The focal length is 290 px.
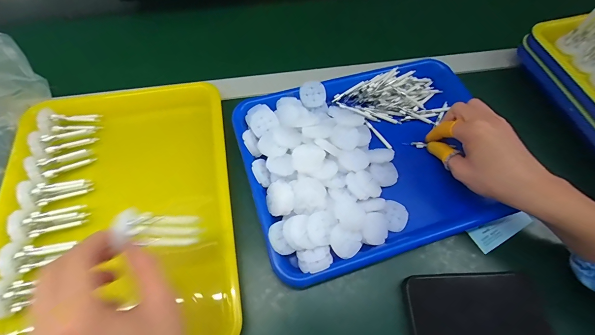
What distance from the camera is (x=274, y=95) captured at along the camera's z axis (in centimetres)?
40.5

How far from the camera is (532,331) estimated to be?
0.285m

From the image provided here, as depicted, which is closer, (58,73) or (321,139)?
(321,139)

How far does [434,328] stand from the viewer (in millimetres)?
298

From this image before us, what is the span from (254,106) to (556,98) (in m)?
0.406

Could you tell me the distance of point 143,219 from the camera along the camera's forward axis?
249mm

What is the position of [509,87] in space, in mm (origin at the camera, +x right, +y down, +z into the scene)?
(311, -116, 427)

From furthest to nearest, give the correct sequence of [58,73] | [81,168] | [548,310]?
[58,73] → [81,168] → [548,310]

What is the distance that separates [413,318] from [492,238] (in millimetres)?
133

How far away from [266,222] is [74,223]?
214 millimetres

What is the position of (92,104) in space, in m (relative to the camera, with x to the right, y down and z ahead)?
(-0.282, -0.086, 0.400)

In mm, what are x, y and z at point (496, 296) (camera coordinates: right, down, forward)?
(205, 133, 300)

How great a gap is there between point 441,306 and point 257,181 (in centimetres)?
23.8

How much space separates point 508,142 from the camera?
0.996 ft

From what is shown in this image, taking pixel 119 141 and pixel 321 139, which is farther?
pixel 119 141

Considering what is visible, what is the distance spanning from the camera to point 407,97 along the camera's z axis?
0.406 meters

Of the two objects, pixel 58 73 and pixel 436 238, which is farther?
pixel 58 73

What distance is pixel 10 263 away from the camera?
0.938 ft

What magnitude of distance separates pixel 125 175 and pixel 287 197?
0.211 metres

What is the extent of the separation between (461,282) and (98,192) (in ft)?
1.396

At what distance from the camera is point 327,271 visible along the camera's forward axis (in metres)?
0.299

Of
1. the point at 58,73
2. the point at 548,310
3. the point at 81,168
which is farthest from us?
the point at 58,73

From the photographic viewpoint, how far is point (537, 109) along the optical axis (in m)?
0.422
